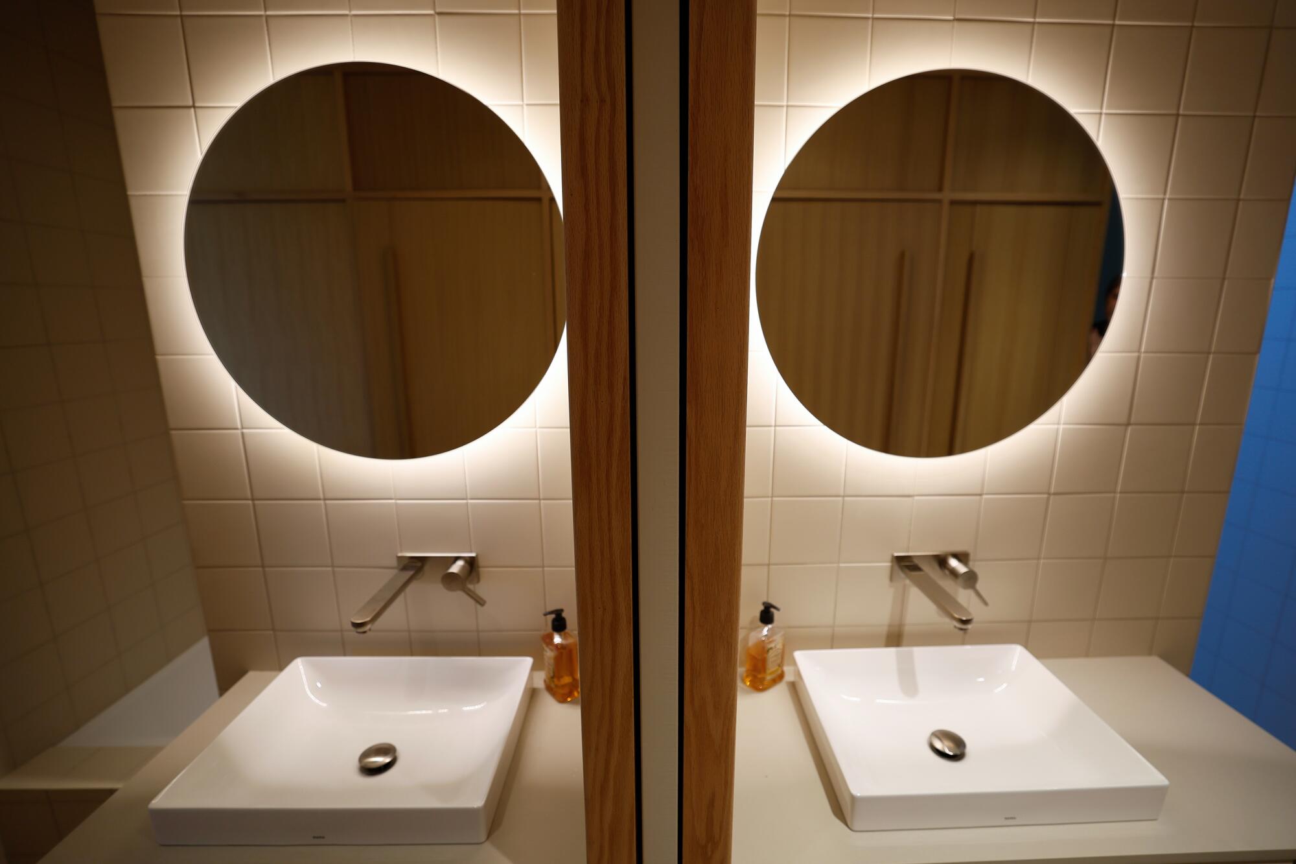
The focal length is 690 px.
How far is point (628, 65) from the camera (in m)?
0.54
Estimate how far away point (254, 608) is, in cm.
121.7
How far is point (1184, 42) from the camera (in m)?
1.08
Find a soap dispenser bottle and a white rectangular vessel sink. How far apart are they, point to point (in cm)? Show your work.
Soap dispenser bottle: pixel (560, 659), depth: about 113.6 cm
White rectangular vessel sink: pixel (328, 742), depth: about 108.6 cm
Difference in the image plane: about 37.4 cm
Depth difference = 113.6 - 108.6 = 5.0 cm
Total distance = sqrt(difference in the image plane^2 + depth difference^2) = sqrt(37.4^2 + 5.0^2) = 37.7 cm
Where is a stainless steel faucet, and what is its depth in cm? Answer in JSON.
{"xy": [412, 571], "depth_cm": 116.5}
